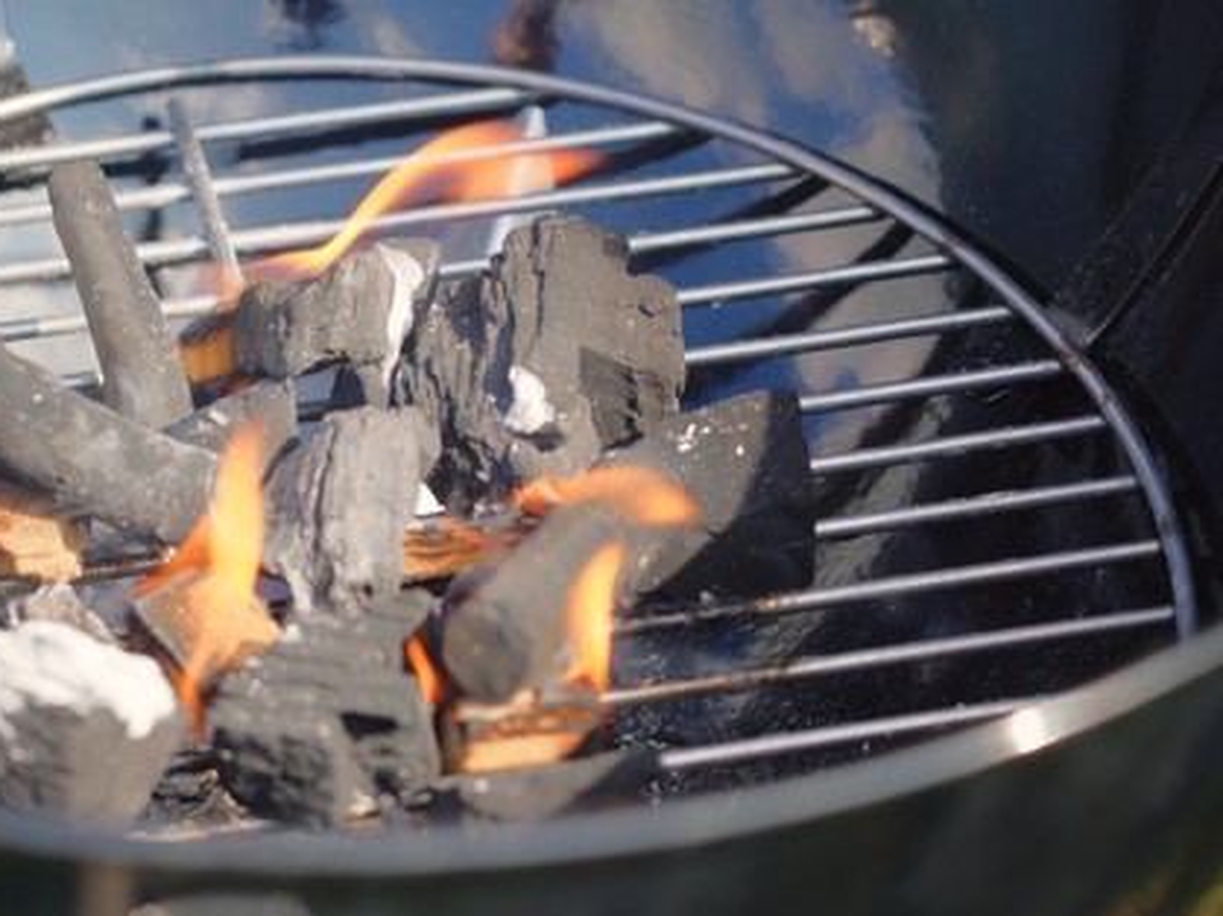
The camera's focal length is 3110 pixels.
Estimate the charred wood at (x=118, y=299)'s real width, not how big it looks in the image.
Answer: 19 mm
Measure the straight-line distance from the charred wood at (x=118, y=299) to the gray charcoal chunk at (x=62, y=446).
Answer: 67 mm
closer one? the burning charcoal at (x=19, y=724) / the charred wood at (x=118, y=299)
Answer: the burning charcoal
